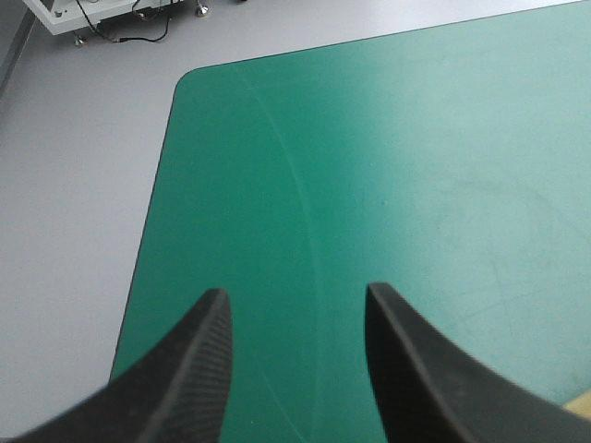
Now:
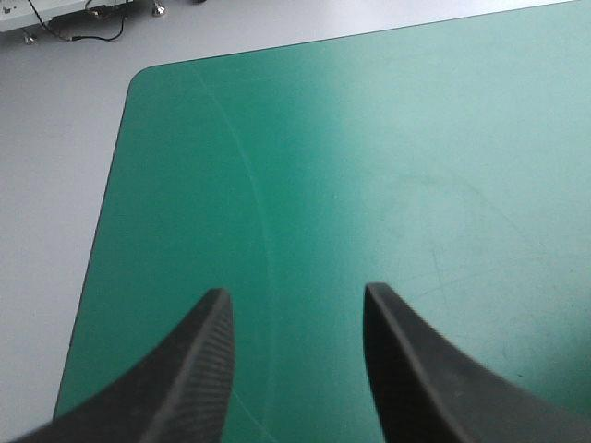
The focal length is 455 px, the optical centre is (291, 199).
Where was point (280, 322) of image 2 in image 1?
[327, 333]
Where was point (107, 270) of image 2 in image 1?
[153, 273]
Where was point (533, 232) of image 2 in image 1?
out of view
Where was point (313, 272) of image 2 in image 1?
[362, 282]
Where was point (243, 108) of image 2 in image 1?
[289, 109]
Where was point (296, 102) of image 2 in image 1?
[344, 103]
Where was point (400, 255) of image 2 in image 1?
[456, 266]
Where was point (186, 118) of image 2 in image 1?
[232, 120]
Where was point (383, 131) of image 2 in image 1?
[437, 133]
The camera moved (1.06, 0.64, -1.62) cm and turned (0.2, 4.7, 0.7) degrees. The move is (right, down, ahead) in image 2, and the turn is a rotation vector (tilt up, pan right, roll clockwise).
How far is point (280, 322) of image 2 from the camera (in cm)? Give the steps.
Match in image 1: (327, 333)
Lens distortion: small
Corrected for the turn = (327, 333) rotated by (-0.2, -4.7, -0.7) degrees = (291, 334)
Shift in y = 334 - 322 = 12 px
Pixels from centre = 334 - 199 = 135 px
Depth = (focal length · move down - pixels from centre · move ahead) / shift = (455 · 0.64 - 135 · (-1.62)) / 12 = (291.2 - (-218.7)) / 12 = 509.9 / 12 = 42.5 cm
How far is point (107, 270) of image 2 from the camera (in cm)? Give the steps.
Match in image 1: (153, 273)
Lens distortion: small
Corrected for the turn = (153, 273) rotated by (-0.2, -4.7, -0.7) degrees = (112, 279)
Shift in y = 279 - 270 = 9 px, too small to triangulate
Depth ≈ 47.7 cm
